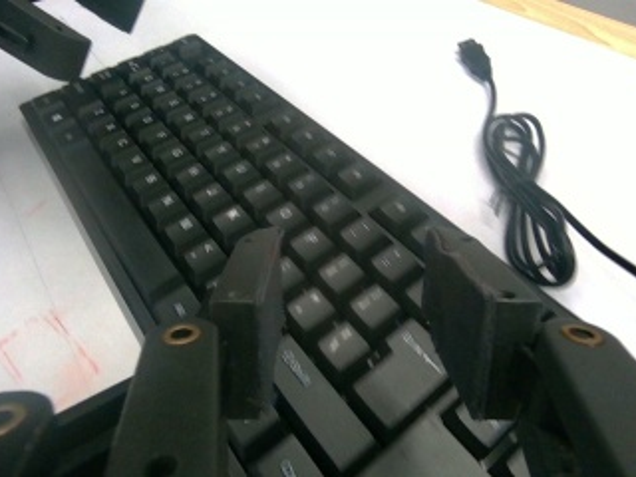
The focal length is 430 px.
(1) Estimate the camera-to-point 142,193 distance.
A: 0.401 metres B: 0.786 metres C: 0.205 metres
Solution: C: 0.205 metres
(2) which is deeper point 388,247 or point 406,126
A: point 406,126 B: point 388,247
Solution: A: point 406,126
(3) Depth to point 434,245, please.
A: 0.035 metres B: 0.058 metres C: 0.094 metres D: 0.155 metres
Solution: C: 0.094 metres
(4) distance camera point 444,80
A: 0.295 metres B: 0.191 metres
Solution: A: 0.295 metres
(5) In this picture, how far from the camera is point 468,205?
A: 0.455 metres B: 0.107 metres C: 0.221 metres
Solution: C: 0.221 metres
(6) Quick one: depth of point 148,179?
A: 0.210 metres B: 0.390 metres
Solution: A: 0.210 metres
